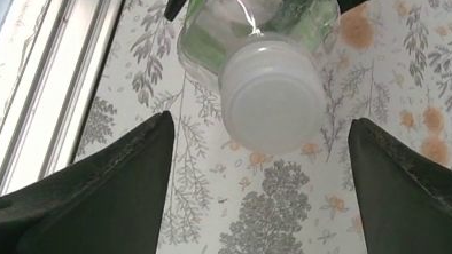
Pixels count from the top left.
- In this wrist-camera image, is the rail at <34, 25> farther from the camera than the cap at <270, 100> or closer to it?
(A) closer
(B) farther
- (B)
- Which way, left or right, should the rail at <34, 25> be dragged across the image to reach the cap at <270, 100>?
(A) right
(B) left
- (A)
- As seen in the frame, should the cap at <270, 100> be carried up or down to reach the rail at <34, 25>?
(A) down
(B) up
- (B)
